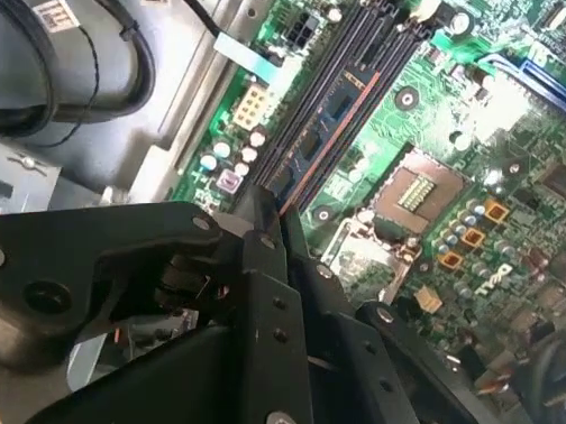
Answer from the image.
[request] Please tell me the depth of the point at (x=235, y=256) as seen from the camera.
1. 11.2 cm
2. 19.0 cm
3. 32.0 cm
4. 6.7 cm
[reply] 1
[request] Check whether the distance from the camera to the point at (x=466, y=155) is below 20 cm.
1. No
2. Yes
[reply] 1
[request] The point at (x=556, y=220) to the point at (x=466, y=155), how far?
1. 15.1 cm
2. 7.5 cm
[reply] 2
